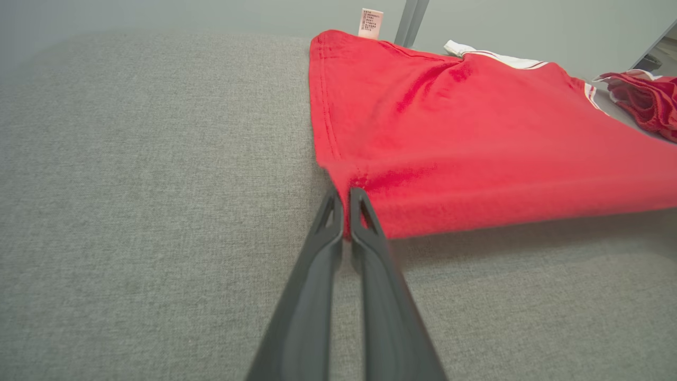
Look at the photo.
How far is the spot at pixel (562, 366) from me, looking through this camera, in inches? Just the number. 5.5
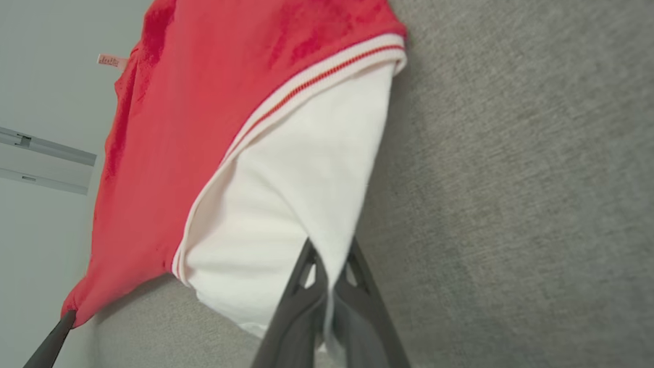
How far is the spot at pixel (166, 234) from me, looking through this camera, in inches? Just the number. 8.6
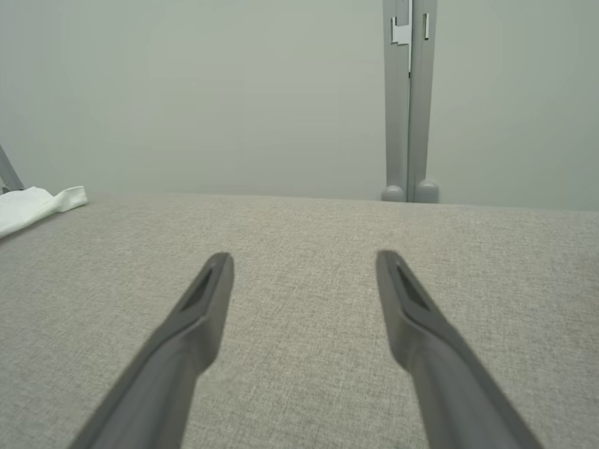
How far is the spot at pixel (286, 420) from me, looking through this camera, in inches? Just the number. 6.2
